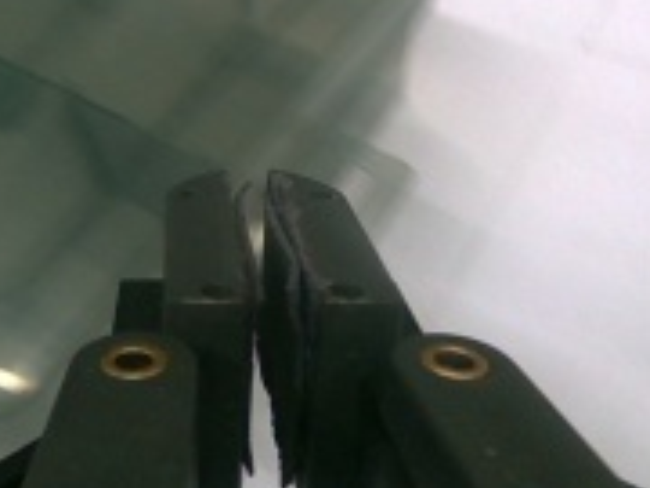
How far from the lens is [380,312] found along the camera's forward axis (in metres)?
0.073

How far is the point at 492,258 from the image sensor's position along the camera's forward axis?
179 mm

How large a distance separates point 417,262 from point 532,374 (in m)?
0.032

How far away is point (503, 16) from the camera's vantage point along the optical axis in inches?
8.32

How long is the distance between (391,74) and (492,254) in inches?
1.80

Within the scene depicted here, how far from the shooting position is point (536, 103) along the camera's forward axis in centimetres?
19.8

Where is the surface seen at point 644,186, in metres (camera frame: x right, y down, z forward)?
(0.069, -0.013, 0.187)

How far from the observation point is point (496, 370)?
2.73 inches

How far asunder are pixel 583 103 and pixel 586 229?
1.35 inches

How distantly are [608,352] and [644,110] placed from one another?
0.062 m

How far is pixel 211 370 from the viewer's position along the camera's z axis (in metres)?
0.075

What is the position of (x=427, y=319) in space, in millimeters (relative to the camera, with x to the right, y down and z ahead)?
(21, 16, 172)

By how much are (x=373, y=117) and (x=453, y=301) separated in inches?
1.83

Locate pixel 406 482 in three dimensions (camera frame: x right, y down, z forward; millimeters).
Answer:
(7, 20, 70)

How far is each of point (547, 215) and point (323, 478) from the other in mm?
118

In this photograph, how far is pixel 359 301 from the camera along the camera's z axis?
0.241 feet

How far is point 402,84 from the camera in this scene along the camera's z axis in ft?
0.641

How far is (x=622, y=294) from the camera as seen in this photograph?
0.175 metres
